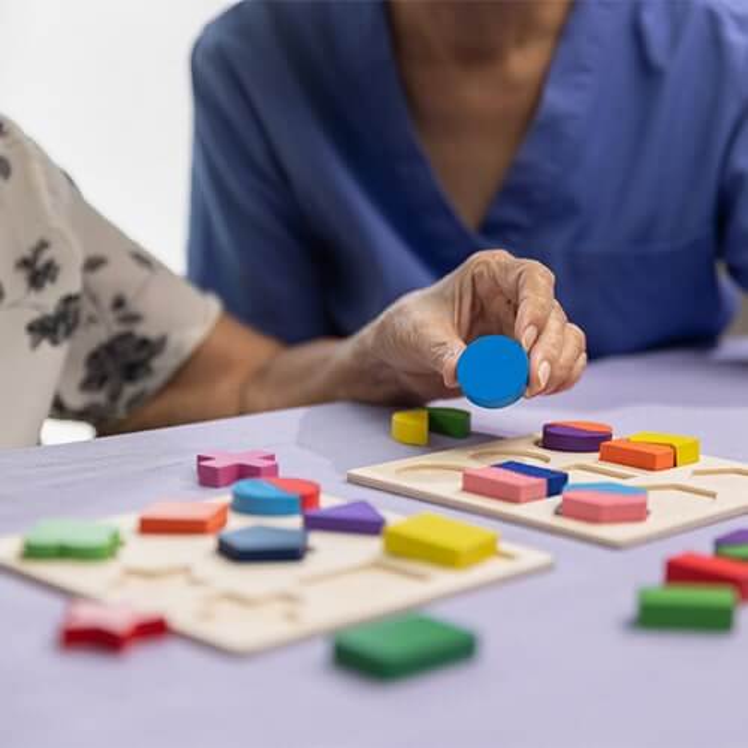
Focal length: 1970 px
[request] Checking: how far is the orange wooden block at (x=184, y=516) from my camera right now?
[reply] 84.7 cm
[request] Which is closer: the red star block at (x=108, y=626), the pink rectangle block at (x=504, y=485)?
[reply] The red star block
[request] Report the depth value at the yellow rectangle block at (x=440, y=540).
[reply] 81.4 cm
